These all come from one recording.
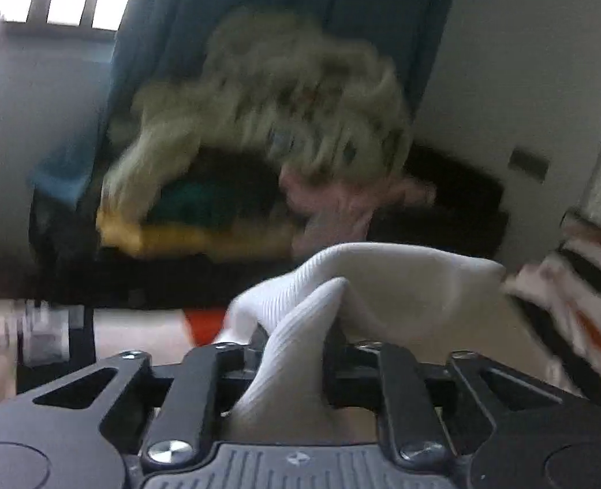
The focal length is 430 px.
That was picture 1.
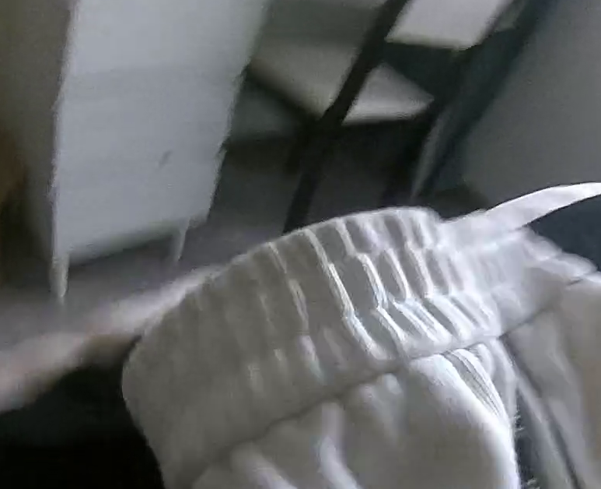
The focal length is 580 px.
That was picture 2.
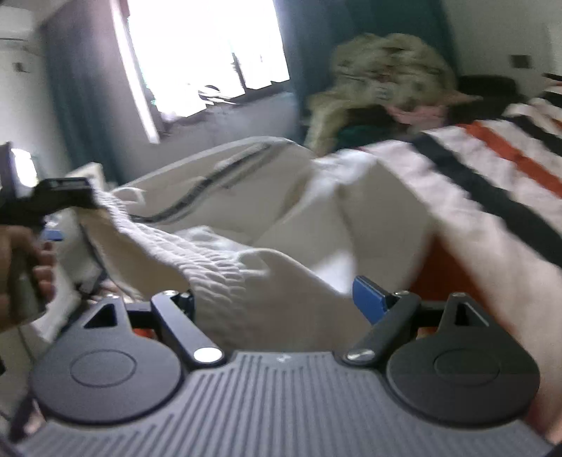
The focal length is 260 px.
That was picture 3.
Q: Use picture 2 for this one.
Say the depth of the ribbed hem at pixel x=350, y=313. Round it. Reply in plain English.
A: That's 0.1 m.
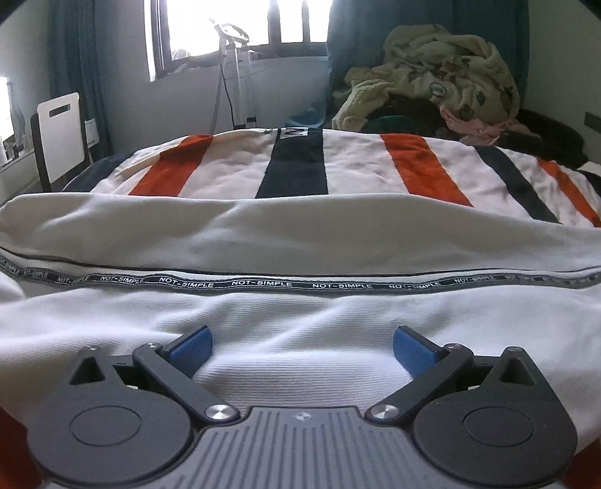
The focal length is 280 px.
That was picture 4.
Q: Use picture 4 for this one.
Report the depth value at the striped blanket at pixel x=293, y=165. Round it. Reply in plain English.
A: Somewhere near 0.4 m.
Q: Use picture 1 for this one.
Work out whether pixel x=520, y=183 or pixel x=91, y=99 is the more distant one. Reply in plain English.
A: My answer is pixel x=520, y=183.
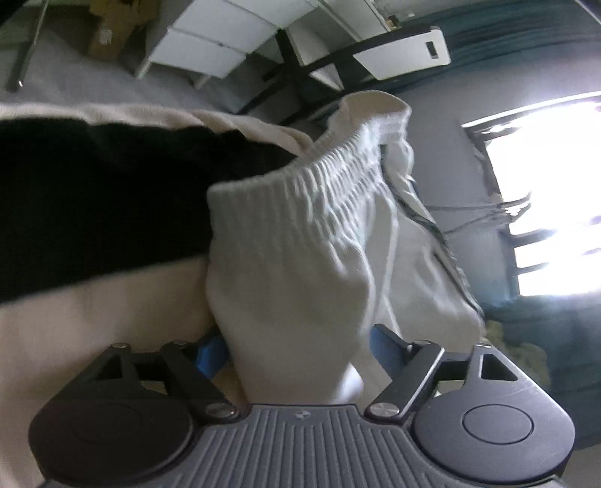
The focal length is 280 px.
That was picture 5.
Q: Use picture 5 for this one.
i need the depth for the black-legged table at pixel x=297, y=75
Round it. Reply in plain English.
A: Approximately 0.9 m.
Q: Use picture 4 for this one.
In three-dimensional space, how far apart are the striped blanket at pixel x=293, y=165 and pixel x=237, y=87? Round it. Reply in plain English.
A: It comes to 1.1 m.
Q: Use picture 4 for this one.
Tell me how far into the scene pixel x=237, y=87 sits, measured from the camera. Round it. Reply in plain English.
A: 1.3 m or so.
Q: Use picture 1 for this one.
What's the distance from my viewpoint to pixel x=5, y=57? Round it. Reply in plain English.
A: Maybe 1.0 m.
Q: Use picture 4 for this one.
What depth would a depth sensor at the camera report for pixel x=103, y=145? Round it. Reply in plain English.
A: It's roughly 1.4 m from the lens.
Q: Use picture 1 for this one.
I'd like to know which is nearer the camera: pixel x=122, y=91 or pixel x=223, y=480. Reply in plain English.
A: Pixel x=223, y=480 is in front.
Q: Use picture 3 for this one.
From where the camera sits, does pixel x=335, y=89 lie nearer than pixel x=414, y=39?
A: no
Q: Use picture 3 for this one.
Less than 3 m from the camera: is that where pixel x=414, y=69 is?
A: yes
